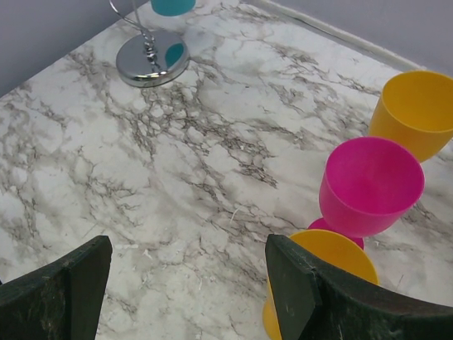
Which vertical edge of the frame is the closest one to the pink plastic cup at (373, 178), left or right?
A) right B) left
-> A) right
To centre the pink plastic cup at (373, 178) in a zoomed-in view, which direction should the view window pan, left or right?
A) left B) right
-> B) right
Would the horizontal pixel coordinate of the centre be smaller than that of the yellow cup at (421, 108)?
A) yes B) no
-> A) yes
